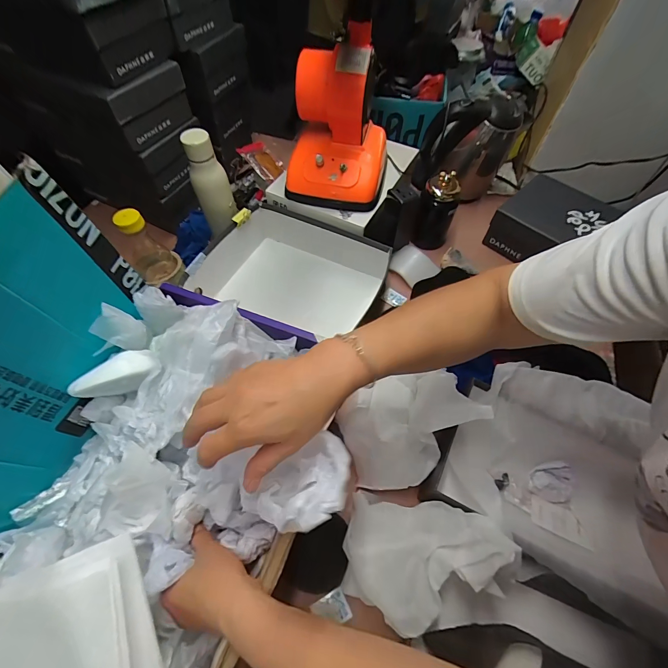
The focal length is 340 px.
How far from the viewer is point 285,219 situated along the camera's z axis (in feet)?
2.273

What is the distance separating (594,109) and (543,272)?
698 millimetres

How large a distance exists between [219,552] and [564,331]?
15.20 inches

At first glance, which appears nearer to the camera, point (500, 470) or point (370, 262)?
point (500, 470)

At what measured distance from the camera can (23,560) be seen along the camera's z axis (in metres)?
0.319

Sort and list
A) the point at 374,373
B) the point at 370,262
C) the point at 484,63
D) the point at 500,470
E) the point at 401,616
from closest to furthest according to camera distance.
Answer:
the point at 374,373
the point at 401,616
the point at 500,470
the point at 370,262
the point at 484,63

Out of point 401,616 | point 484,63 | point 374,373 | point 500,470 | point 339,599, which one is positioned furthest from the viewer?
point 484,63

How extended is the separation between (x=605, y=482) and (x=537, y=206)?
0.527 metres

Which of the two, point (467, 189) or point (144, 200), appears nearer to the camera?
point (144, 200)

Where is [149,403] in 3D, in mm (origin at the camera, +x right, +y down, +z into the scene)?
(-220, 83, 403)

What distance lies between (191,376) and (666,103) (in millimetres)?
1021

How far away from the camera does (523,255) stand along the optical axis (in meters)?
0.719

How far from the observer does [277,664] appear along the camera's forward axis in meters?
0.241

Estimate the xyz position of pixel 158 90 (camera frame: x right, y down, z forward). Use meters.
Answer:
(-0.312, -0.432, 0.598)

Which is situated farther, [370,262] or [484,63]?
[484,63]

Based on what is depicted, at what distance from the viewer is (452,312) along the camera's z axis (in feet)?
1.058

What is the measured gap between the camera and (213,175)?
24.07 inches

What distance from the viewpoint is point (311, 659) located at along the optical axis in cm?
23.6

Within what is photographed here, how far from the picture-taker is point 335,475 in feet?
0.768

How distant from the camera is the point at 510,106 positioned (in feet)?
2.224

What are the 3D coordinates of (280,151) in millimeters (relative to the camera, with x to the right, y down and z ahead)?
(-159, -545, 1009)

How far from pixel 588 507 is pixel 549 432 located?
0.403 ft

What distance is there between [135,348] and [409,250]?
536mm
